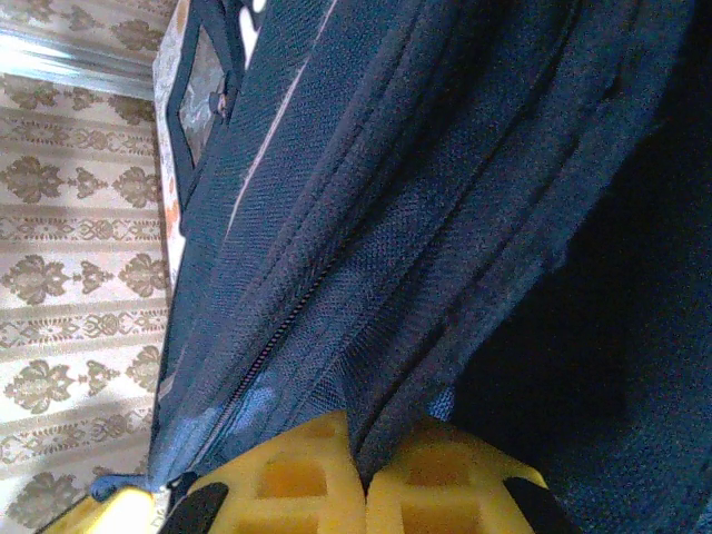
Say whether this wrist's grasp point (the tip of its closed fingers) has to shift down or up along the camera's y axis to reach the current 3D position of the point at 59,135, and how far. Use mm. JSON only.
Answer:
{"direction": "up", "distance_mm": 229}

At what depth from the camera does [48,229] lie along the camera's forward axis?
59.8cm

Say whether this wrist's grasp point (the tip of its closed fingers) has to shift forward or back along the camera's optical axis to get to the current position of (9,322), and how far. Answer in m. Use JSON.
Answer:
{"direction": "forward", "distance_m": 0.459}

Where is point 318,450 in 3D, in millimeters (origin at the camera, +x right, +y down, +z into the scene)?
(-7, 31, 72)

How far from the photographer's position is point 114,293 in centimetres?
63.2

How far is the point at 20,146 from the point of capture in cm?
59.8

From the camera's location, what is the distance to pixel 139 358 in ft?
2.080

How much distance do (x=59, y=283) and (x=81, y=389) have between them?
15.0 centimetres

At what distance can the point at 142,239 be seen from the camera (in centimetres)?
67.1

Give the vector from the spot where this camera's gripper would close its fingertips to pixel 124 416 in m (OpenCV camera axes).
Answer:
(-0.333, 0.176, 0.513)

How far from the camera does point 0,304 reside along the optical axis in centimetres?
55.1

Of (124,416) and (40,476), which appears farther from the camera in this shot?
(124,416)

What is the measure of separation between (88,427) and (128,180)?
0.365m

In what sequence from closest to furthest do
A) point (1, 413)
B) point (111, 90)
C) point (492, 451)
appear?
point (492, 451), point (1, 413), point (111, 90)

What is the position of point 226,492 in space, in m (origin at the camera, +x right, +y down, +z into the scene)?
(-0.019, 0.032, 0.060)

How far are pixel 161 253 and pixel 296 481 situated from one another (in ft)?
2.250

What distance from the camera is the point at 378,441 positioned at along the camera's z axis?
7.3 cm

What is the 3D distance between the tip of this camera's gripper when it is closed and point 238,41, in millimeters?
234

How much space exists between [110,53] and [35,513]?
644 millimetres

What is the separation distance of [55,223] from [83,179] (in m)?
0.078

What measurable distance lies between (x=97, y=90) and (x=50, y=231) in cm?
24.0

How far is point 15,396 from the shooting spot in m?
0.540

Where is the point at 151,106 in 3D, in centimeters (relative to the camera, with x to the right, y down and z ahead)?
(-34.8, -26.9, 72.3)

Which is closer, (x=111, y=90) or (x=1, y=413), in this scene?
(x=1, y=413)

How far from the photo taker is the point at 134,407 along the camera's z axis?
0.616 m

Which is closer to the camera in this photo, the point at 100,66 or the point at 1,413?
the point at 1,413

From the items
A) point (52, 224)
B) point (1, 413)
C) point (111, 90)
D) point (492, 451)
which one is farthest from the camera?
point (111, 90)
